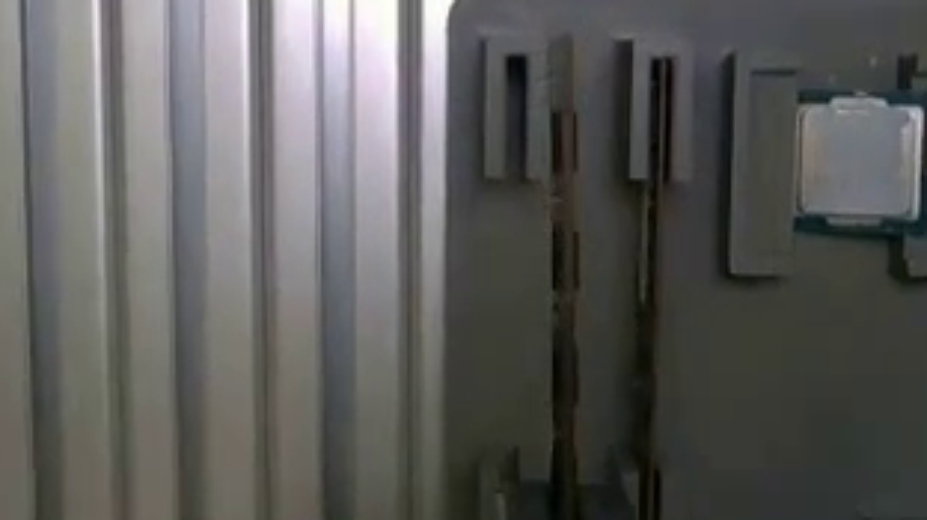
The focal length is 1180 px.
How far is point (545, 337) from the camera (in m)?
0.313
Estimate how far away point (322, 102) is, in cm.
31.5
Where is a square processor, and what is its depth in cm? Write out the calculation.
Position in the image: (866, 147)
Opposite edges: (864, 93), (864, 233)
Size in the image = 233 - 93 = 140 px
Real size ≈ 3.6 cm
Distance from the camera = focal length * real size / size in the image = 1180 * 3.6 / 140 = 30.3 cm
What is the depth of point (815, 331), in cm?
31.5
